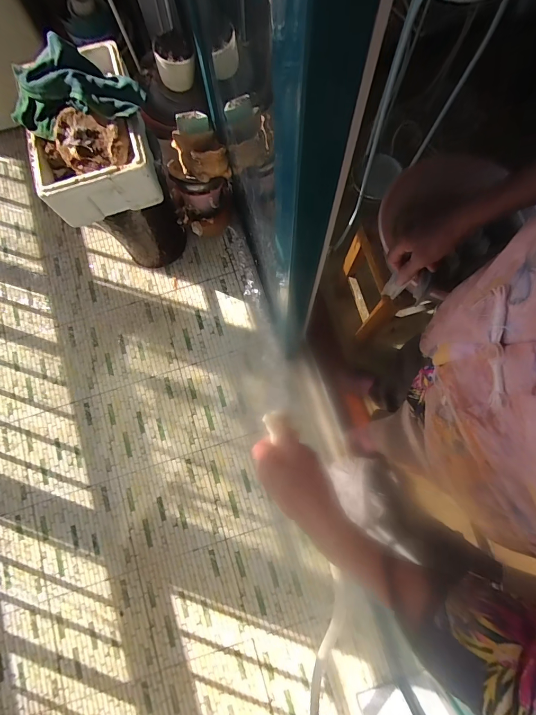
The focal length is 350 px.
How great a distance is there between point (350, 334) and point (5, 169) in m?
1.59

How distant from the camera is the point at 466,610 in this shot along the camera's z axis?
0.25m

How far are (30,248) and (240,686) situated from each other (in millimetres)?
1729

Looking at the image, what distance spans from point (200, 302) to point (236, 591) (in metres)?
0.99

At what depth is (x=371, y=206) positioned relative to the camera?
113.2 cm

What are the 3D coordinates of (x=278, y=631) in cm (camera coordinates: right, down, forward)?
(3.4, 86.1, 109.4)

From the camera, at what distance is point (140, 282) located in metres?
1.35

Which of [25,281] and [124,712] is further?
[25,281]

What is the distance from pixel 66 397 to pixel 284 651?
1113mm

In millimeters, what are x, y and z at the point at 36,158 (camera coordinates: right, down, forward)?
(-558, -479, 839)

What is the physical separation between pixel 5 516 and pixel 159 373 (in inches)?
27.61

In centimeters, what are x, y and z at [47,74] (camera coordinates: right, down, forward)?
(-49.8, -63.9, 78.7)

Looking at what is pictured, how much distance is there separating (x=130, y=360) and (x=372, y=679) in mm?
1299

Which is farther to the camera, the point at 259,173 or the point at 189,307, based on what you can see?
the point at 189,307

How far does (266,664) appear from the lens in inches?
42.67

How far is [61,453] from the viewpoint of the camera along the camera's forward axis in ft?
4.04

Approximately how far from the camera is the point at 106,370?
1.28 m

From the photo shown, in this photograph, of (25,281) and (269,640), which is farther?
(25,281)

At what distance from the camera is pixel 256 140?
42.33 inches

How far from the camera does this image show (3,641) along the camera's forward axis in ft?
3.68

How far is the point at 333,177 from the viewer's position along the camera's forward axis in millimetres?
985
